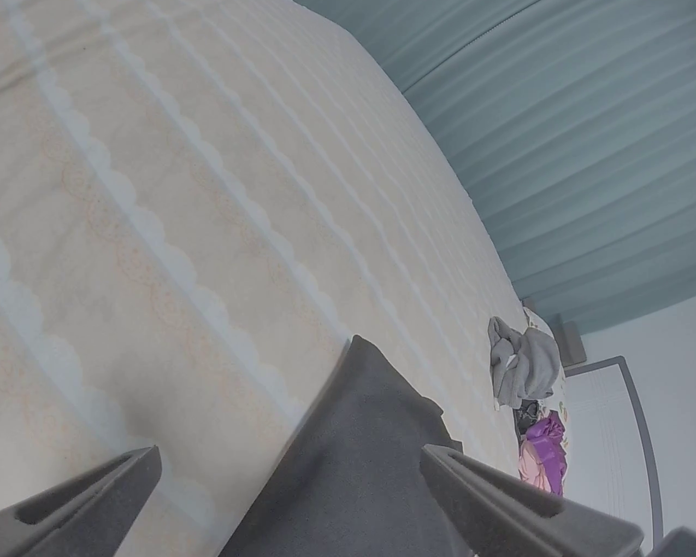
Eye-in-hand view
- From the camera, how far is the spot at column 210, row 219? Roughly is fine.
- 162 mm
- Between the spot at column 152, row 436 and the spot at column 115, row 376, how far is it? Roughly is fine.
- 31 mm
- Find the depth of the spot at column 106, row 360. Roughly is fine.
- 89 mm
- If I'm looking through this camera, how far away is the spot at column 305, row 83? Roughly is fine.
- 371 mm
- is the spot at column 98, row 176 nearer to camera compared to the spot at column 115, row 376
- no
- Q: distance between the spot at column 106, row 360 and the spot at column 31, row 329? Roughly is fine.
- 35 mm
